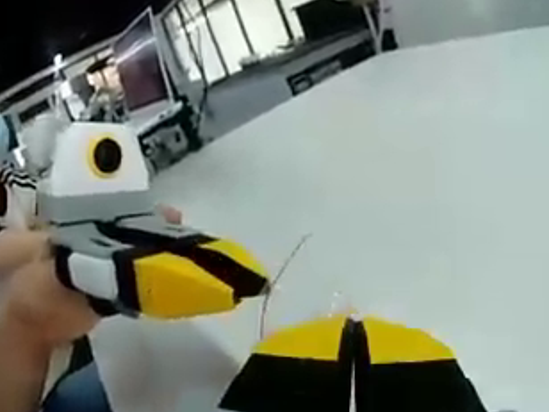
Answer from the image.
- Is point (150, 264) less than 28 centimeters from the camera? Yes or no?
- yes
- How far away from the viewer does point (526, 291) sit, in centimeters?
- The camera is 20 centimeters from point (526, 291).
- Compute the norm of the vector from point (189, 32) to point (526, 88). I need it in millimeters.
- Somewhere around 5848 millimeters.
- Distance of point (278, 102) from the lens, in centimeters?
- The camera is 261 centimeters from point (278, 102).
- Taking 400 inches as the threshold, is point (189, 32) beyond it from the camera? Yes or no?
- no
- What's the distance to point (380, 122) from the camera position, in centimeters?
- I'd say 60 centimeters.
